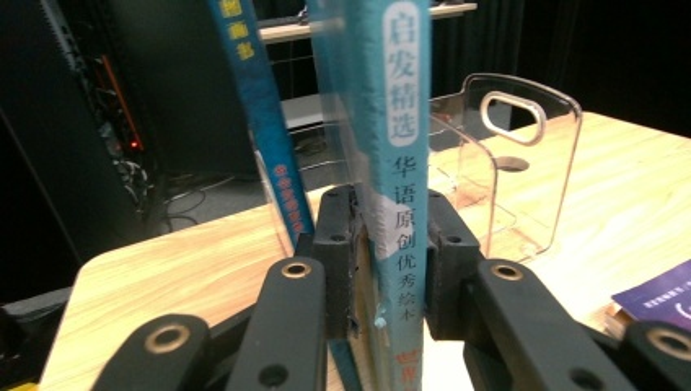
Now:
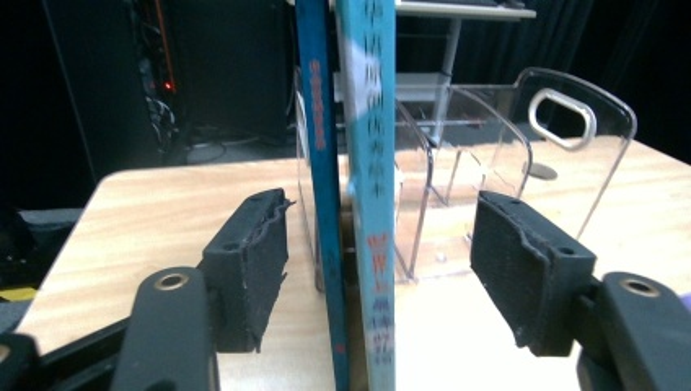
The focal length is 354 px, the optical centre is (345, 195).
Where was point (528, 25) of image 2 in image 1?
[472, 17]
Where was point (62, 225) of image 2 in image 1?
[51, 309]
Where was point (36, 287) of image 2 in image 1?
[36, 381]
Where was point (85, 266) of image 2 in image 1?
[77, 368]
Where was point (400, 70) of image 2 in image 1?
hidden
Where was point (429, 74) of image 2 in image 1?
hidden
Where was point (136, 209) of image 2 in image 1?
[120, 293]
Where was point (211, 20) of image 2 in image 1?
[164, 72]
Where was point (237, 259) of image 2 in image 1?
on the gripper
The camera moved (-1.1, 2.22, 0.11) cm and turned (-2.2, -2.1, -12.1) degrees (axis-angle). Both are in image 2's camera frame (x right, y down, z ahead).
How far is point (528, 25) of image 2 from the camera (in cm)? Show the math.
In image 1: (472, 17)
Lens distortion: small
With the camera's turn undone = (472, 17) rotated by (2.2, 2.1, 12.1) degrees = (527, 30)
Parallax in y = 30 - 25 = 5 px, too small to triangulate
Depth by eye ≈ 214.5 cm
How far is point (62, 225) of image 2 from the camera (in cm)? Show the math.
In image 1: (51, 309)
Lens distortion: small
With the camera's turn undone = (51, 309) rotated by (2.2, 2.1, 12.1) degrees = (59, 231)
Parallax in y = 231 - 225 = 6 px, too small to triangulate
Depth by eye ≈ 121.5 cm
